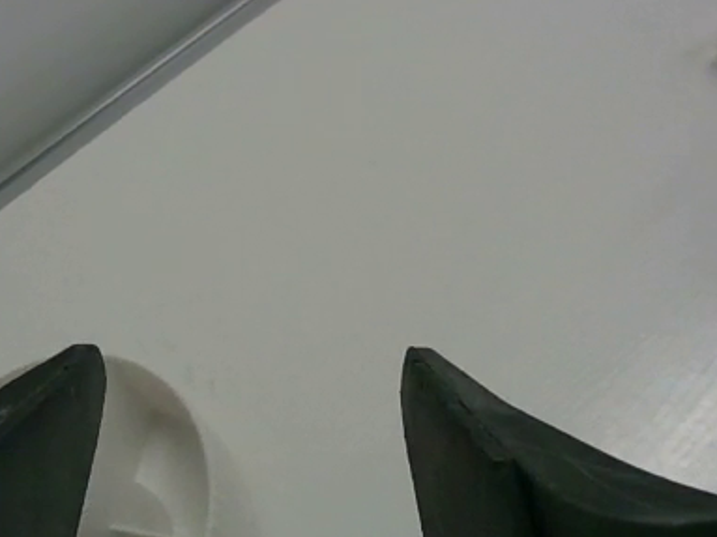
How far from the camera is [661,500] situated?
72 millimetres

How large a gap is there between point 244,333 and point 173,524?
11.6 cm

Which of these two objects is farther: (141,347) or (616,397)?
(141,347)

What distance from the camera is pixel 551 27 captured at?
20.35 inches

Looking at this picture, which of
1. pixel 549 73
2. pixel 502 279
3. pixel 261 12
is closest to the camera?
pixel 502 279

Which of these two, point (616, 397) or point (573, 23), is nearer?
point (616, 397)

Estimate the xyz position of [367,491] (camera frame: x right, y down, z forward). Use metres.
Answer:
(0.004, 0.110, 0.363)

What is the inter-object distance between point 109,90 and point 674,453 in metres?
0.47

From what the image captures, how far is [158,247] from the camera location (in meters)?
0.47

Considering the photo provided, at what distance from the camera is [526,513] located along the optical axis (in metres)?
0.08

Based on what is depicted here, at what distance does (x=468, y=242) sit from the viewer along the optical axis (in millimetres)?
432

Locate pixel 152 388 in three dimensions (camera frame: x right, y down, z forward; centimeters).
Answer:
(-9.4, 5.5, 32.4)

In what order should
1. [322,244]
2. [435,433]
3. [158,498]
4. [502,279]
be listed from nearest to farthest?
[435,433] < [158,498] < [502,279] < [322,244]

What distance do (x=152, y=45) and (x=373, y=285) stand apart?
0.31 meters

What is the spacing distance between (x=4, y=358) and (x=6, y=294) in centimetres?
4.8

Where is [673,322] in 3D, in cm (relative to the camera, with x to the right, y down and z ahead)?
(15.8, 2.8, 38.8)

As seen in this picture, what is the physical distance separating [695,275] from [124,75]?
44.1cm

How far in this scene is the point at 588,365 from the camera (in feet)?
1.25

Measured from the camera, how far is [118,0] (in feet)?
1.82

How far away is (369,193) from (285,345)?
113 mm

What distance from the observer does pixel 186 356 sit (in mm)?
418

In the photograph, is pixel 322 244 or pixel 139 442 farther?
pixel 322 244

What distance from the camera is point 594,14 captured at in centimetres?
51.7
